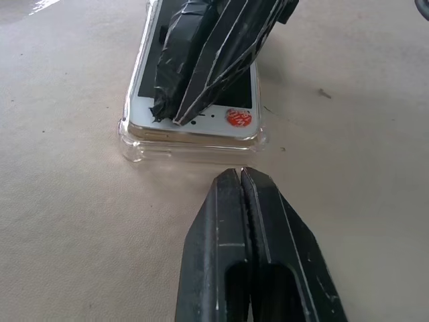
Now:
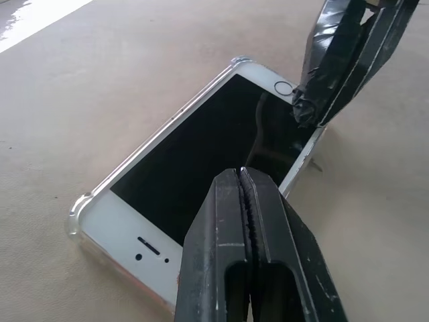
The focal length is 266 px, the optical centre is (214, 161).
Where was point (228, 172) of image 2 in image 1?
on the gripper
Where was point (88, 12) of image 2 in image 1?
out of view
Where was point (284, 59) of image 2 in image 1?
hidden
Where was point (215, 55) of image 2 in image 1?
hidden
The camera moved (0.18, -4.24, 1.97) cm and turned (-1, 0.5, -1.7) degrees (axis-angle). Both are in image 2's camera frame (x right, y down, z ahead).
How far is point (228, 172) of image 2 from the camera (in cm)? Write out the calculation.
Same point in image 1: it moves with the camera, so can't triangulate
Depth by eye: about 10.1 cm
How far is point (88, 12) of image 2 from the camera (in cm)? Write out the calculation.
Same point in image 1: out of view, so can't triangulate
Depth by eye: about 16.5 cm
